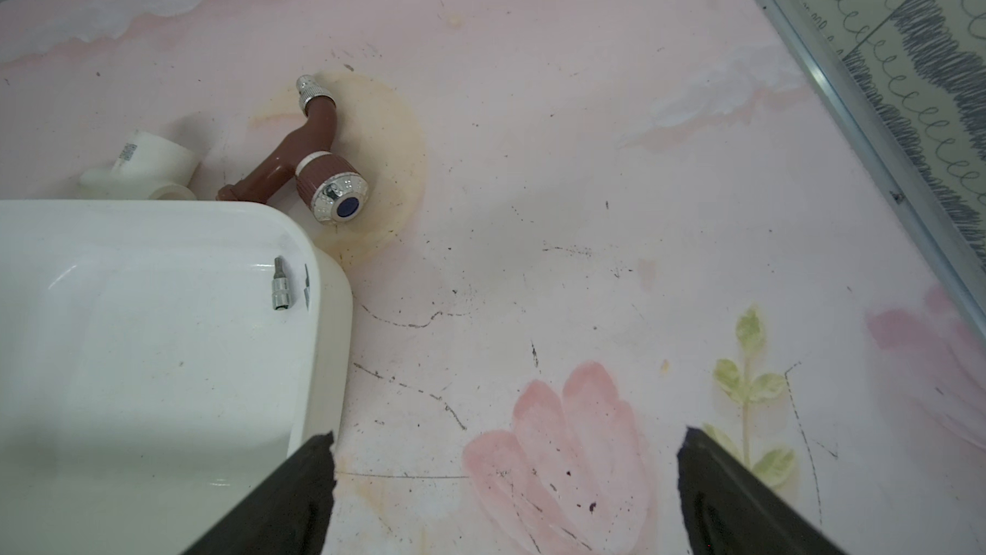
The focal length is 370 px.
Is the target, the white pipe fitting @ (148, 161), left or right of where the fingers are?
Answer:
Pretty sure it's left.
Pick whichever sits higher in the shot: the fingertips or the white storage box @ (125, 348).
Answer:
In the shot, the white storage box @ (125, 348) appears higher than the fingertips.
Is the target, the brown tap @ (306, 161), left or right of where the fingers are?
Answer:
Pretty sure it's left.
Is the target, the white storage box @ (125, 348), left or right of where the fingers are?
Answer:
Pretty sure it's left.
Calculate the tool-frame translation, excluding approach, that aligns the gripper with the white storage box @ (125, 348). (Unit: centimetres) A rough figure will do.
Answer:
Shift 25 cm to the left and 8 cm down.
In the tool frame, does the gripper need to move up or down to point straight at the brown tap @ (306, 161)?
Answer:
In the tool frame, the vertical direction toward the brown tap @ (306, 161) is up.
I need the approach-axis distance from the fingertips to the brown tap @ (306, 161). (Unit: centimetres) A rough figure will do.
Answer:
Roughly 17 cm ahead of the tips.
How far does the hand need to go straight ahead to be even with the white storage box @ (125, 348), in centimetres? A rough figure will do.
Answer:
About 12 cm.
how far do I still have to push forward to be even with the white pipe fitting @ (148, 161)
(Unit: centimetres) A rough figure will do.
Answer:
17 cm in the pointing direction.
